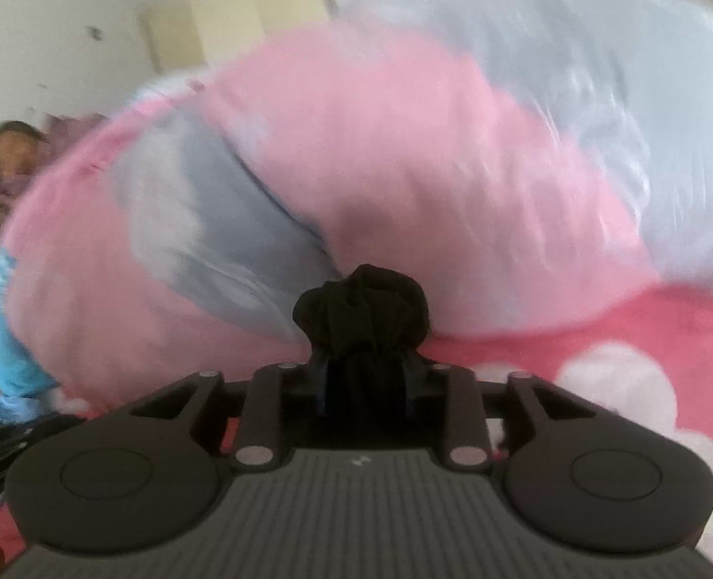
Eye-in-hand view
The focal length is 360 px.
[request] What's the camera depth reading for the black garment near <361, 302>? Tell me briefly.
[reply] Approximately 13.0cm.
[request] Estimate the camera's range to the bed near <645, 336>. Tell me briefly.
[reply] 22.3cm from the camera.
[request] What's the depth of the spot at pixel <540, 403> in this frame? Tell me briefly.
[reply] It's roughly 7.3cm from the lens.
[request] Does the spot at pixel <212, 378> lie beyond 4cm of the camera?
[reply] yep
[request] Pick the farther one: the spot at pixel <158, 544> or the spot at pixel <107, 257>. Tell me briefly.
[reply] The farther one is the spot at pixel <107, 257>.
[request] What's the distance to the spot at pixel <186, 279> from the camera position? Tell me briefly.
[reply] Its depth is about 25.6cm.
